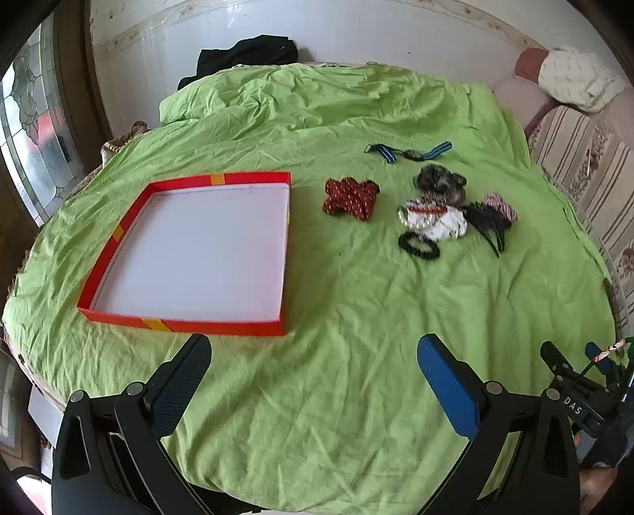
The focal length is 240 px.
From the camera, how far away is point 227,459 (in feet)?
0.47

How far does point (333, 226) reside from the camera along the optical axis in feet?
1.06

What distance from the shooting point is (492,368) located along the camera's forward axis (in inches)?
7.20

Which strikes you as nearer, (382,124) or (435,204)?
(435,204)

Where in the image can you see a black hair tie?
[419,246]

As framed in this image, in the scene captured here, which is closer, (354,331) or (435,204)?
(354,331)

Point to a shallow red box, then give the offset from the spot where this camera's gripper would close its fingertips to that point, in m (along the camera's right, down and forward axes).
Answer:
[106,261], offset (-0.292, -0.040, 0.118)

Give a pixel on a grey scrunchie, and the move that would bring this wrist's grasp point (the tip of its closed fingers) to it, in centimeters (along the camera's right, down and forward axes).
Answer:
[440,180], offset (20.4, -17.2, 21.3)

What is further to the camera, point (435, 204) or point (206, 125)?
point (206, 125)

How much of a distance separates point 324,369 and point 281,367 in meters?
0.04

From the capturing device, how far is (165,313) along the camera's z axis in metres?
0.22

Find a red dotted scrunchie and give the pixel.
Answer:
[351,197]

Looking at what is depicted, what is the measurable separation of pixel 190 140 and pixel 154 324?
483 mm

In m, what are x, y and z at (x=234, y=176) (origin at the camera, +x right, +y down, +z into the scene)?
(-0.133, -0.146, 0.367)

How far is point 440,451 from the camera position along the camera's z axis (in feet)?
0.47

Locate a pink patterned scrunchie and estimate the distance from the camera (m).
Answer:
(501,204), 0.308 m

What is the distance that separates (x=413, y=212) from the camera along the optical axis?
332 mm

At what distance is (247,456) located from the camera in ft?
0.48

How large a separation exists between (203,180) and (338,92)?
41.2 centimetres

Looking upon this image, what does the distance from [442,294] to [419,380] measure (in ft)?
0.36

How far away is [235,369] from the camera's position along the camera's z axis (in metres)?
0.19

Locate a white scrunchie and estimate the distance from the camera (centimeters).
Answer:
(431, 220), 31.9 centimeters

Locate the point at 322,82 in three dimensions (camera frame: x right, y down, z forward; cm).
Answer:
(1.8, -47.1, 50.3)
